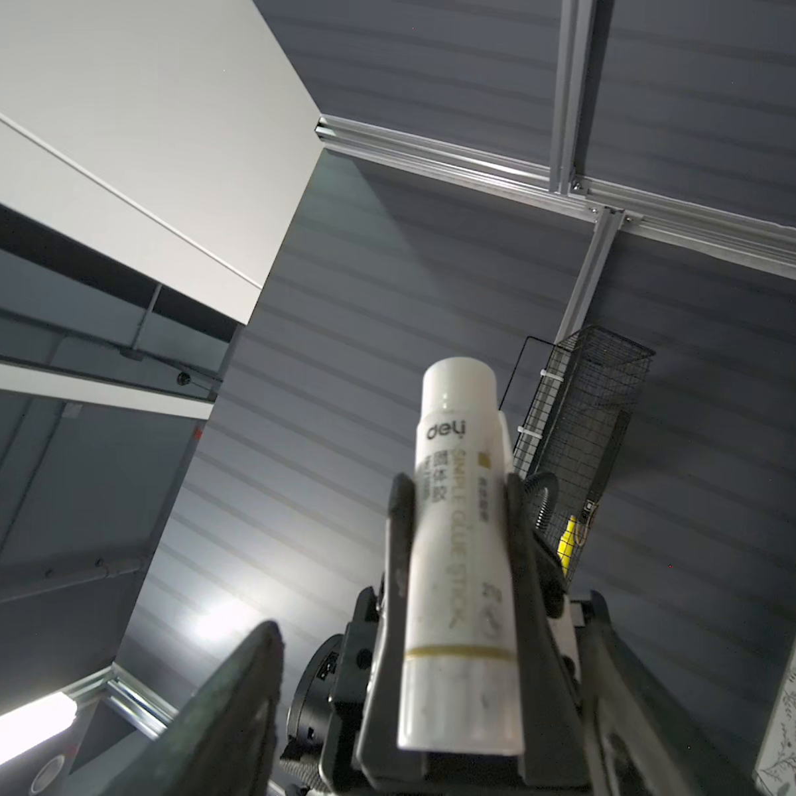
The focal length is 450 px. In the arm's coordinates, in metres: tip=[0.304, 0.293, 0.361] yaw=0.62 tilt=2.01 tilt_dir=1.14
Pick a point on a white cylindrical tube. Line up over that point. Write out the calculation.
White cylindrical tube: at (462, 684)
Spot straight below the gripper: (427, 643)
Error right in the image ≈ -0.004 m
Error up in the image ≈ -0.008 m
Image right, in the arm's axes = (cos(yaw), sin(yaw)) = (cos(0.62), sin(0.62)) = (0.814, 0.581)
Image up, in the arm's axes = (-sin(yaw), cos(yaw)) = (-0.581, 0.814)
Move = error right · image right + error up · image up = -0.004 · (0.814, 0.581) + (-0.008) · (-0.581, 0.814) = (0.001, -0.009) m
New position = tip + move = (0.304, 0.293) + (0.001, -0.009) = (0.305, 0.284) m
Length of the move = √(0.001² + (-0.009)²) = 0.009 m
Lined up to begin with (within 0.02 m)? 0.009 < 0.02, so yes
